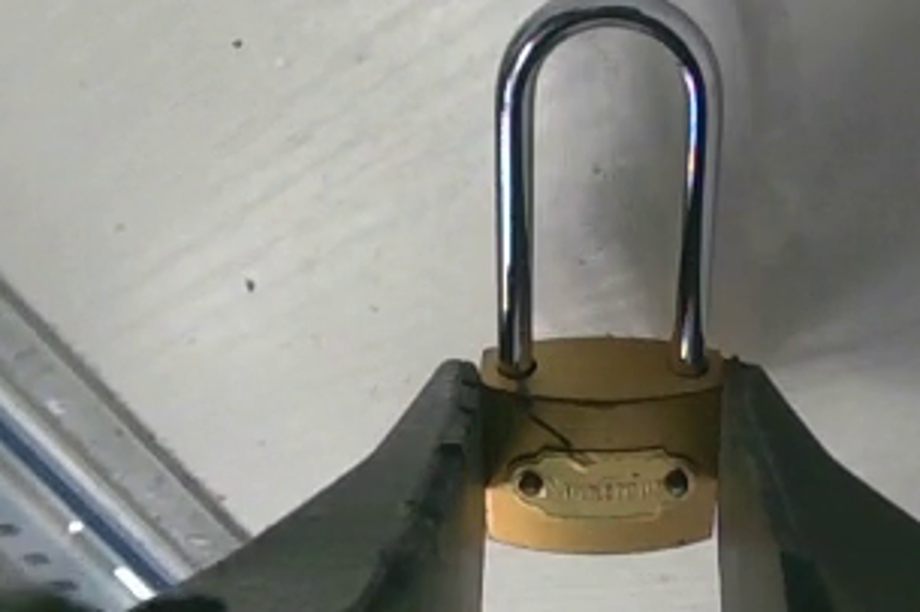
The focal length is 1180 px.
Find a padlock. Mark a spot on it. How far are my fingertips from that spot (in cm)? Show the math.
Where the fingertips would meet: at (608, 383), depth ≈ 14.9 cm
Padlock: at (598, 423), depth ≈ 14.1 cm
Ahead = object depth − fingertip depth = 14.1 − 14.9 = -0.8 cm
Right of the fingertips ≈ -0.1 cm
Down from the fingertips ≈ 0.4 cm
Total distance = √(ahead² + right² + down²) = √((-0.8)² + (-0.1)² + 0.4²) = 0.9 cm
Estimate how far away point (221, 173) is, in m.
0.18
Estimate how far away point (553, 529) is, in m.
0.15
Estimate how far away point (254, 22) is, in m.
0.15
